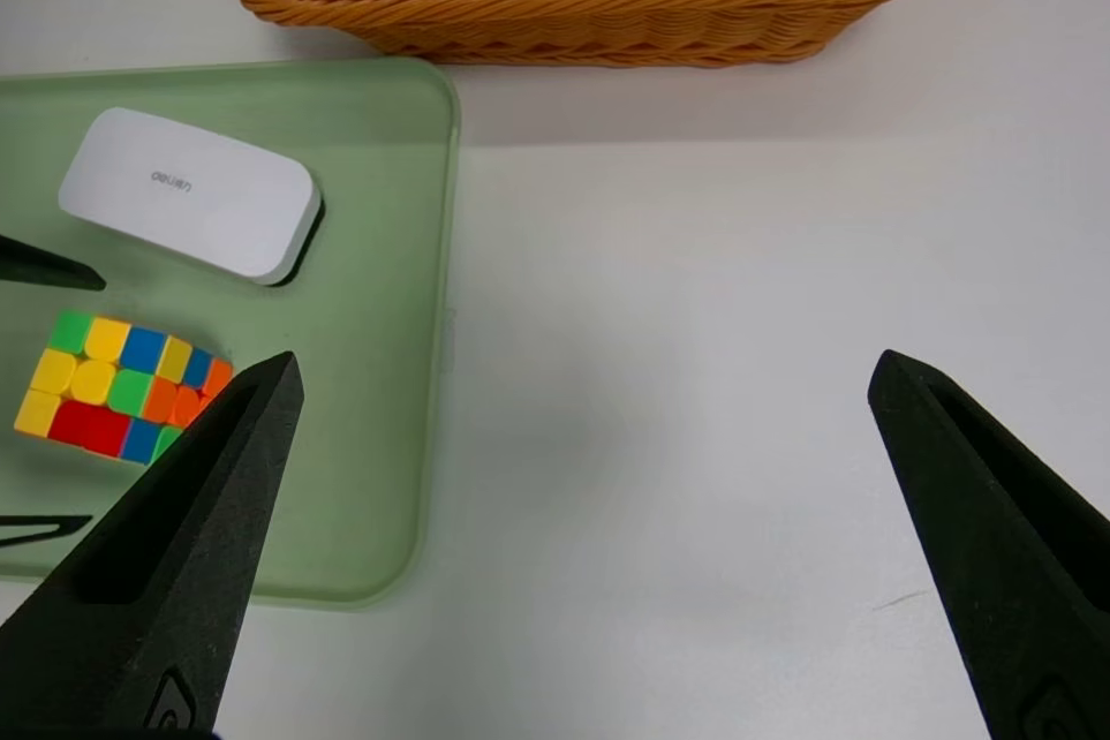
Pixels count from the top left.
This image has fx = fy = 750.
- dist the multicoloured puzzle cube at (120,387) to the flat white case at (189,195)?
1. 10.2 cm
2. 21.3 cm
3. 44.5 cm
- 1
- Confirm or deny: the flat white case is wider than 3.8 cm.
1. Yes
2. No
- 1
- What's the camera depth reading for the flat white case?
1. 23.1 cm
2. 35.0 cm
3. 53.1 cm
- 2
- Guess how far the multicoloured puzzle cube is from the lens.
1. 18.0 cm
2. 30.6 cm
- 2
